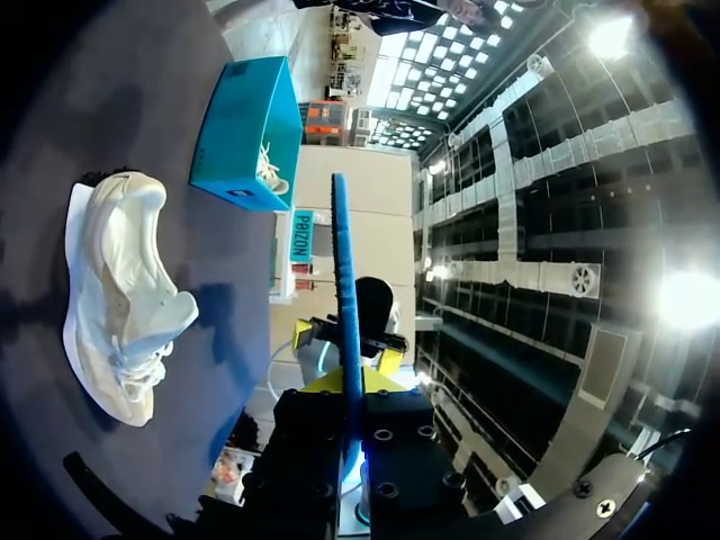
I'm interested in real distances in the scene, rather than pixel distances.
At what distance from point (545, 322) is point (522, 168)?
11.470 feet

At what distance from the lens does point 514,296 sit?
456.7cm

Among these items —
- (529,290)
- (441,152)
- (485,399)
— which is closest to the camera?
(529,290)

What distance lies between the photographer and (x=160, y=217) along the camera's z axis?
10.48 inches

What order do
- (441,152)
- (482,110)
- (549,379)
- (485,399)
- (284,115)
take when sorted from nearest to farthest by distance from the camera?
(284,115), (549,379), (485,399), (482,110), (441,152)

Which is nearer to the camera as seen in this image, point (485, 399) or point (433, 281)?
point (485, 399)

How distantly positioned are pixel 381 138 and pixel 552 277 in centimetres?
692.0

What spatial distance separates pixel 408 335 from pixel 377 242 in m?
1.00

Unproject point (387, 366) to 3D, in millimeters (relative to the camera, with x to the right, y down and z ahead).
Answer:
(30, 91, 226)

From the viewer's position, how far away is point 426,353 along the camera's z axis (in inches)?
279.68

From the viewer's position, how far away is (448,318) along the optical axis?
260.41 inches

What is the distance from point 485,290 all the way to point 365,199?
449.2 cm

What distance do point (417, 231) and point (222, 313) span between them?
8082 millimetres

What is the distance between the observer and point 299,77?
355.0 centimetres

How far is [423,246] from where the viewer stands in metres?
7.85

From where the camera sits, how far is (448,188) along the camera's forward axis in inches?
271.04

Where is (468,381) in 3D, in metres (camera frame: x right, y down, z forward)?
(2.881, 2.762, 5.276)

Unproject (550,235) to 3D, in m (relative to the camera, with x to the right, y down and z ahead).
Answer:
(4.075, -0.848, 3.755)

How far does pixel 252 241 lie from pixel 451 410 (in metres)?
6.98

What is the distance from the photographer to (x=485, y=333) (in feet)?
17.36

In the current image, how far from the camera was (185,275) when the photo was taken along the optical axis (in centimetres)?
36.0

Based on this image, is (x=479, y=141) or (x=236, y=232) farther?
(x=479, y=141)

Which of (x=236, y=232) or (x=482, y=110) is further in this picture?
(x=482, y=110)
